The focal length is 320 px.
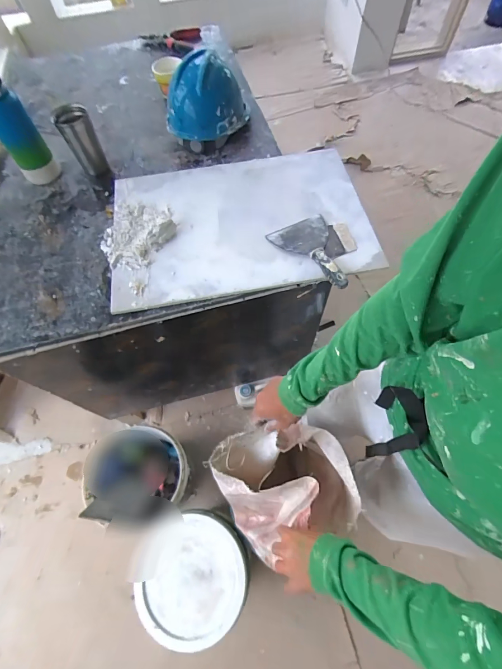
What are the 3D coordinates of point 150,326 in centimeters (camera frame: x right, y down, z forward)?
(-21.7, -1.8, 69.5)

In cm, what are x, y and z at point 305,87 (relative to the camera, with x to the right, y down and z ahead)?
(39.9, -181.1, 235.6)

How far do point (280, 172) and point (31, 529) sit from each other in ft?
4.876

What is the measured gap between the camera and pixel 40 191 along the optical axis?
83.6 cm

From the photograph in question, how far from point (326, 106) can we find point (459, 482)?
101.96 inches

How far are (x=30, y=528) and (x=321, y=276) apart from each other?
137.4cm

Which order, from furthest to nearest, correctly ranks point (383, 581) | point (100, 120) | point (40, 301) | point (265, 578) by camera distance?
point (265, 578) > point (100, 120) > point (40, 301) > point (383, 581)

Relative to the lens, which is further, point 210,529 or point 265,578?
point 265,578

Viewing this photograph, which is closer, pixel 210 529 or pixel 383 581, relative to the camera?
pixel 383 581

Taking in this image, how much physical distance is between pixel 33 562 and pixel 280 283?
4.383 feet

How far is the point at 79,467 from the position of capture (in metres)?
1.283

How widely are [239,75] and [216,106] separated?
1.322 feet

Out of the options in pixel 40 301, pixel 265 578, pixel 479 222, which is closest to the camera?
pixel 479 222

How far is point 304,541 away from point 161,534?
56.8 cm

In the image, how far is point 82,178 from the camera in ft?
2.822

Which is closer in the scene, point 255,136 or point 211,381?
point 255,136

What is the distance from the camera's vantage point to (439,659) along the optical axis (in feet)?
1.012

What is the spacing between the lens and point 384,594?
1.217 feet

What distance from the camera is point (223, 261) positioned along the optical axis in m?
0.721

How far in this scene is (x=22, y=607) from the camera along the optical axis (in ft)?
3.607

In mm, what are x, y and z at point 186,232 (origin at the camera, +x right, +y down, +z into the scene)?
(-152, -241, 759)

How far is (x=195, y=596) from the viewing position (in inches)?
33.12

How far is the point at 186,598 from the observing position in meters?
0.839
